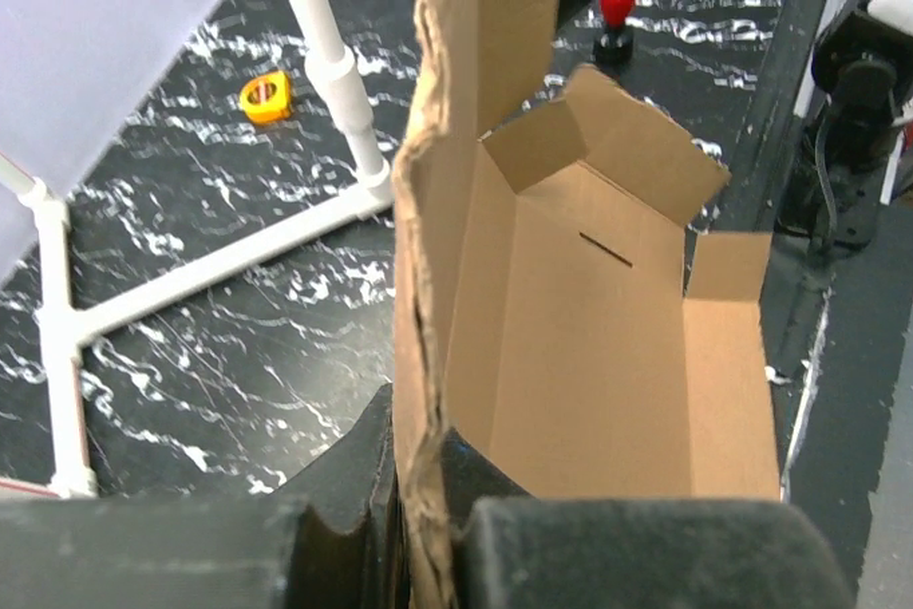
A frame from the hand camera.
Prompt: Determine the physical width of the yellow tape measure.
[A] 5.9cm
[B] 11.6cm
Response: A

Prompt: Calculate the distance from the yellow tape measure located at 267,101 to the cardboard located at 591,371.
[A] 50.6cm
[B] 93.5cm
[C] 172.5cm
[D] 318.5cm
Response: A

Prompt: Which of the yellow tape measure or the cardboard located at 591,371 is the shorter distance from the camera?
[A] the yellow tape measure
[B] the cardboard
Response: B

